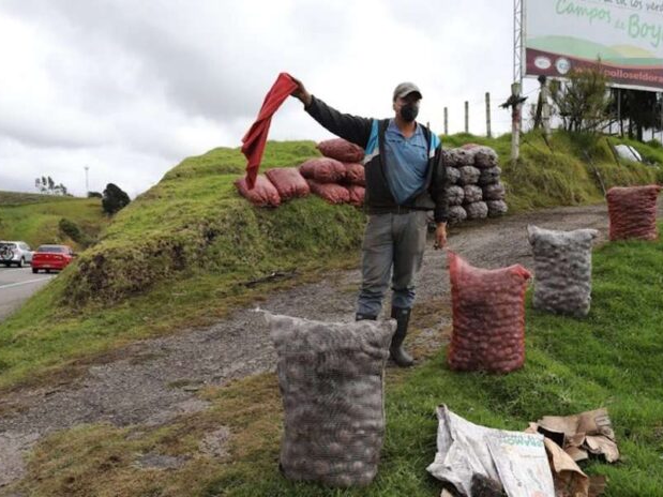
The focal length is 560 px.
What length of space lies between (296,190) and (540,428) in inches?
291

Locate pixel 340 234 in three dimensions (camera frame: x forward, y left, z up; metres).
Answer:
(10.08, -0.15, 0.26)

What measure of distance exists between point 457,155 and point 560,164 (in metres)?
5.02

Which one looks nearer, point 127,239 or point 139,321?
point 139,321

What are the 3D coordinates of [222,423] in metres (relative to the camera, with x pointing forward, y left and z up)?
(3.49, 0.68, -1.09)

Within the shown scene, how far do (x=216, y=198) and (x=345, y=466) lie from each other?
766cm

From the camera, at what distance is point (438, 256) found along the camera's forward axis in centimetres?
885

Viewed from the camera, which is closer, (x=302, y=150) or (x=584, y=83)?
(x=302, y=150)

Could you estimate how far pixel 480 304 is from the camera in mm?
3700

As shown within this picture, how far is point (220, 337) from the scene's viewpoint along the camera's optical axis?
591 cm

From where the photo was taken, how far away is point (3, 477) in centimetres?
323

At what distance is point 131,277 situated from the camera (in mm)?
7788

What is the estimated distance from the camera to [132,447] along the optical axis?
3.29 m

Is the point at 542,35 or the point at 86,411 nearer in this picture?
the point at 86,411

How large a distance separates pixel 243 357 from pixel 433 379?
2047 millimetres

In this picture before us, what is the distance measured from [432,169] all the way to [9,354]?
17.1 ft

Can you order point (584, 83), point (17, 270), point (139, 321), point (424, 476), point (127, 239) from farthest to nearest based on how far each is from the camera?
point (17, 270)
point (584, 83)
point (127, 239)
point (139, 321)
point (424, 476)

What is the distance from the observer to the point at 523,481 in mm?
2590

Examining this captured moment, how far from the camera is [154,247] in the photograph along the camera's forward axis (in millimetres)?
8176

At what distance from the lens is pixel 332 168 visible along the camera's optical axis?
1027 centimetres

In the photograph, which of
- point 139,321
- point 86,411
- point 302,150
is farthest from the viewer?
point 302,150

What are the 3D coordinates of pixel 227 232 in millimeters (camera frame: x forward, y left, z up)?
(8921, 1647, 246)

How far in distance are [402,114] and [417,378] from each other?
1.73 m
